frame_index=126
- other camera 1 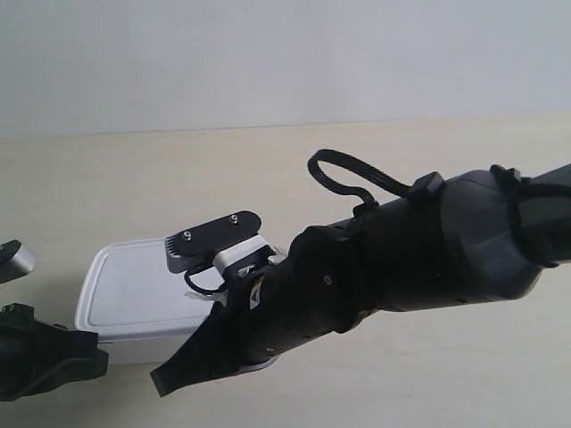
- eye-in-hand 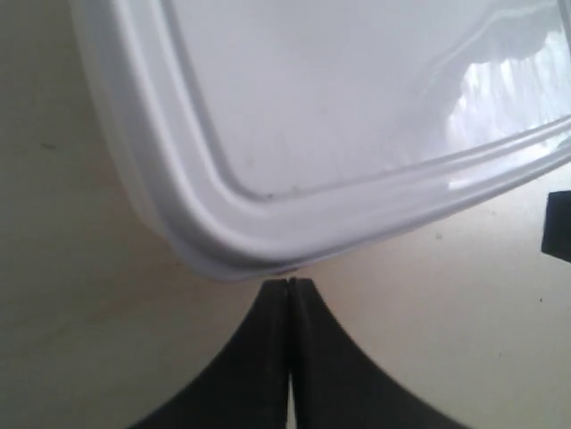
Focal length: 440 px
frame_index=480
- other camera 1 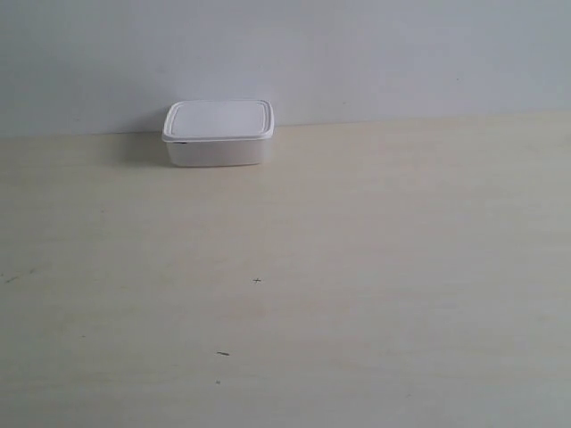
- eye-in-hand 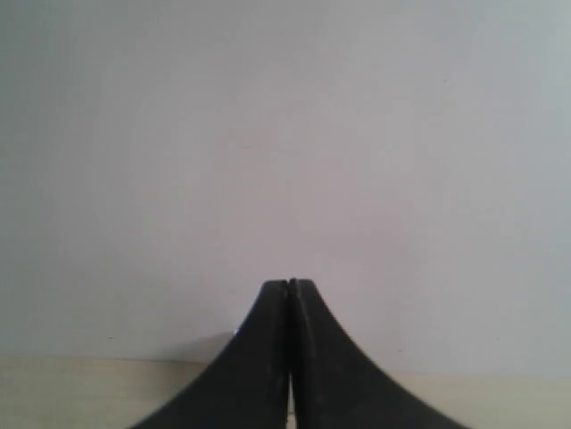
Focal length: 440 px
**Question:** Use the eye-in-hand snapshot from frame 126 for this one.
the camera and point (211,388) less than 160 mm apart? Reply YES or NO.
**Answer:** YES

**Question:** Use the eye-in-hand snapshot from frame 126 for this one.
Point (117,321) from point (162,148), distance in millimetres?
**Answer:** About 74 mm

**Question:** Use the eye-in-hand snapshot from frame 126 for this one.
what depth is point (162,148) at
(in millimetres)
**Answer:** About 94 mm

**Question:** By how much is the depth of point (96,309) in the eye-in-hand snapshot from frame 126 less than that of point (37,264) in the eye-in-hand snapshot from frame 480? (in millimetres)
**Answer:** 488 mm

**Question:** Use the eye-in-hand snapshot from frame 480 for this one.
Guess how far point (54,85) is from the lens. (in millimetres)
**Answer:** About 585 mm

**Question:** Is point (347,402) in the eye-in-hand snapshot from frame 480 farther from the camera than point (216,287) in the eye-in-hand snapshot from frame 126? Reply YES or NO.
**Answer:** NO

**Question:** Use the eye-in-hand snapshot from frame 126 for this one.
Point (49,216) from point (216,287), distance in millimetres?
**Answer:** About 59 mm

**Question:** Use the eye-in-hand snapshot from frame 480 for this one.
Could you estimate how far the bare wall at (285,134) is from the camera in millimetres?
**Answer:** About 666 mm

